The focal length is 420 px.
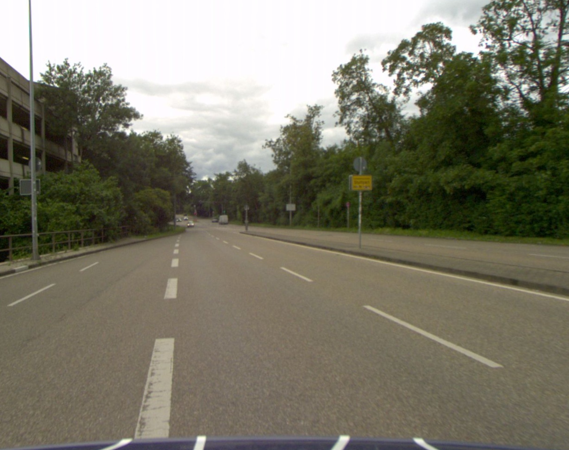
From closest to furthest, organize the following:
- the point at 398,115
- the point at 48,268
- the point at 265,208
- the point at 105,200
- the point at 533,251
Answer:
1. the point at 48,268
2. the point at 533,251
3. the point at 105,200
4. the point at 398,115
5. the point at 265,208

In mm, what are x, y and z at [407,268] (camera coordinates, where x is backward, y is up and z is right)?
(-13092, -1258, 3344)

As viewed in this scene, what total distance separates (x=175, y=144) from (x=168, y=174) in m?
5.34

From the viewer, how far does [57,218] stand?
22.7 metres

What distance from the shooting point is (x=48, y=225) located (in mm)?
22726

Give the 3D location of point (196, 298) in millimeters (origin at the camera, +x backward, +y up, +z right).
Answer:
(-8737, -1558, -1911)

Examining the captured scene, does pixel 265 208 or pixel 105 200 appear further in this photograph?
pixel 265 208

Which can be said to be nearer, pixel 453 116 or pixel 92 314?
pixel 92 314

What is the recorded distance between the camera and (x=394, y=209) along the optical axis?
34.8m

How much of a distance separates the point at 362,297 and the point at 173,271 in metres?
7.00

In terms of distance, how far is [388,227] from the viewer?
36.1 metres

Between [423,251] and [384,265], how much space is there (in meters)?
4.92

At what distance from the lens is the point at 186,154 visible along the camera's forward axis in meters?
58.8

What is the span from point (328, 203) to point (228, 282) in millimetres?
36892

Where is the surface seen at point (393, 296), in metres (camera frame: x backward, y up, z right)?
(-8.82, -1.40, 2.00)

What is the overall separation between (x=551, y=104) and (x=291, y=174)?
128 feet

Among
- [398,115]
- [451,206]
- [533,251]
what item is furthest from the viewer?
[398,115]

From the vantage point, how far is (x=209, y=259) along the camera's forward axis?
1690 centimetres

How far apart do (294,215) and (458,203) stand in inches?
1707

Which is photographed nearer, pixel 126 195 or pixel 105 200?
pixel 105 200

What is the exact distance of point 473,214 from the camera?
26294 mm

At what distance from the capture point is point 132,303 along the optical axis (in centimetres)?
837

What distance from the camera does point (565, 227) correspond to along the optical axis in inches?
828
